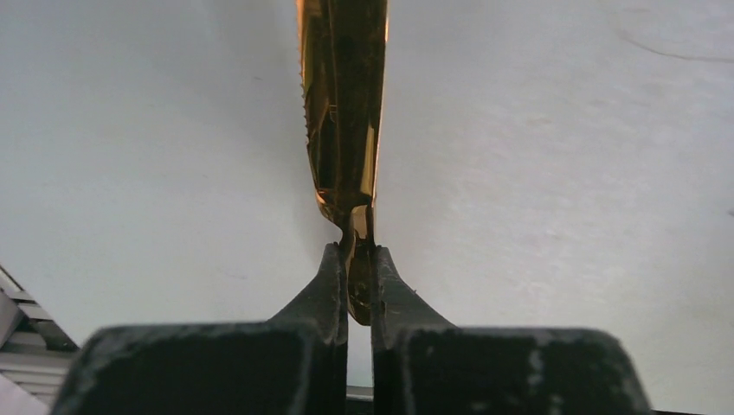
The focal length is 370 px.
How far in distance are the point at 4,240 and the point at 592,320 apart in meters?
0.331

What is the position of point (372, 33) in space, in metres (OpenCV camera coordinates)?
(0.001, -0.048, 0.102)

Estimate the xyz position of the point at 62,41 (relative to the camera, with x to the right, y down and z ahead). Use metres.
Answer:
(-0.095, -0.052, 0.114)

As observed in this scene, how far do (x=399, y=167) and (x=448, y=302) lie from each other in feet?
0.352

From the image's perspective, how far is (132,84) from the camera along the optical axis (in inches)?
4.87

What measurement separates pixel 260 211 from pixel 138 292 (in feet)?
0.380

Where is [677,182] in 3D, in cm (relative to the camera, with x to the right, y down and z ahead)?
(12.4, -1.0, 14.8)

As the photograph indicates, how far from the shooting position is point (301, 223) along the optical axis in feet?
0.564

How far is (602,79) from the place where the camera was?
11.8cm

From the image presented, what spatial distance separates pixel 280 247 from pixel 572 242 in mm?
141

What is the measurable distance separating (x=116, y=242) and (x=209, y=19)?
0.134 meters

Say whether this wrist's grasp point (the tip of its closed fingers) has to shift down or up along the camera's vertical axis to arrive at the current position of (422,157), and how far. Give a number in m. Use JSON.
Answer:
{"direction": "up", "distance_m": 0.037}

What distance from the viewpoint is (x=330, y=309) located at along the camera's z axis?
8.2 centimetres

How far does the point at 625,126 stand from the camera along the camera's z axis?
13.0cm

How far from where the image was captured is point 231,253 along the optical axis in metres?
0.190

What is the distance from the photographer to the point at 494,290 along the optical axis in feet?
0.682

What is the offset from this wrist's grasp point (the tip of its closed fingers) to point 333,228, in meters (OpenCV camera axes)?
(-0.015, -0.008, 0.025)

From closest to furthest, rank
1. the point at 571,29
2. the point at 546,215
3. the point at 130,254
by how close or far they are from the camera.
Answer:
1. the point at 571,29
2. the point at 546,215
3. the point at 130,254

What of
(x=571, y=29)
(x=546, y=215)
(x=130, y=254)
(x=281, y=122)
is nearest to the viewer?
(x=571, y=29)

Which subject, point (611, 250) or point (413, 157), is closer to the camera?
point (413, 157)

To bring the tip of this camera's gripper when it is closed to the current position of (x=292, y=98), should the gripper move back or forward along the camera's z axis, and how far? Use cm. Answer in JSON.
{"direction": "back", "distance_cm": 2.3}

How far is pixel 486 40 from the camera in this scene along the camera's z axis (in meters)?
0.110

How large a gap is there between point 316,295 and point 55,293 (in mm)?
224

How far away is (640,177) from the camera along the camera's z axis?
0.147 metres

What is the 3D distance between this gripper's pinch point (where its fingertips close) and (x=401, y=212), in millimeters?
27

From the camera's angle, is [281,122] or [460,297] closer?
[281,122]

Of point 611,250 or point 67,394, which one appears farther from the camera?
point 611,250
